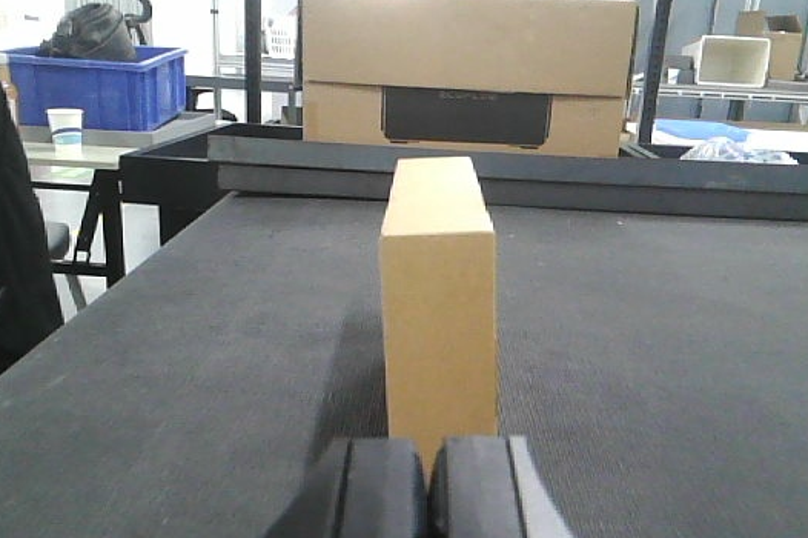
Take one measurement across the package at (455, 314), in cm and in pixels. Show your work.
Actual span ≈ 5.3 cm
Endpoints: (383, 315), (497, 314)
Apparent span = sqrt((497 - 383)^2 + (315 - 314)^2) = 114 px
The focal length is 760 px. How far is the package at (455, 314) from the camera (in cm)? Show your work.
Depth = focal length * actual span / apparent span = 760 * 5.3 / 114 = 35.3 cm
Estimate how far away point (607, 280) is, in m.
0.792
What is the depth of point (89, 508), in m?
0.386
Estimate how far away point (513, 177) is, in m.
1.087
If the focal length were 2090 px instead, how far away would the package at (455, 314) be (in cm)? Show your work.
Depth = focal length * actual span / apparent span = 2090 * 5.3 / 114 = 97.2 cm
